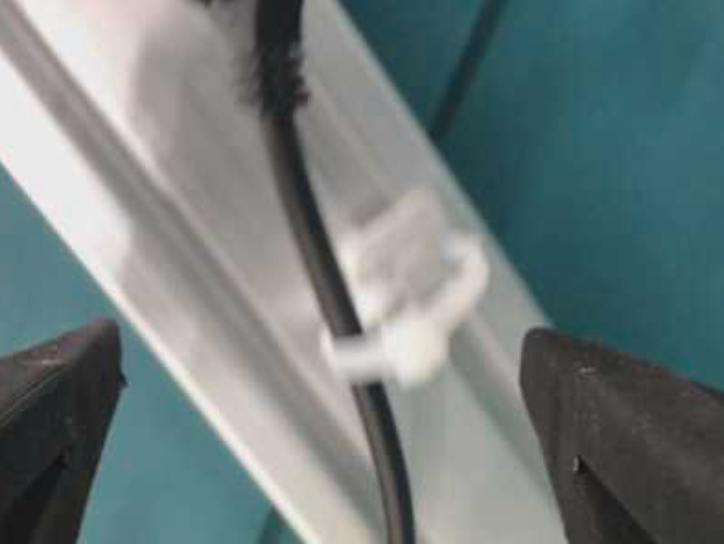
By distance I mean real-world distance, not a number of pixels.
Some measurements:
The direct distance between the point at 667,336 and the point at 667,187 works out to 3.3 cm.
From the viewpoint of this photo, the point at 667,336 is 26.3 cm away.
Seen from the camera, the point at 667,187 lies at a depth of 25.5 cm.
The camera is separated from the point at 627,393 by 11.7 cm.
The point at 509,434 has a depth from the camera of 23.3 cm.
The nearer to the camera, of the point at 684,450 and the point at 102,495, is the point at 684,450.
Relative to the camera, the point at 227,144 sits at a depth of 21.3 cm.
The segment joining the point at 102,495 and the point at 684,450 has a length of 16.9 cm.
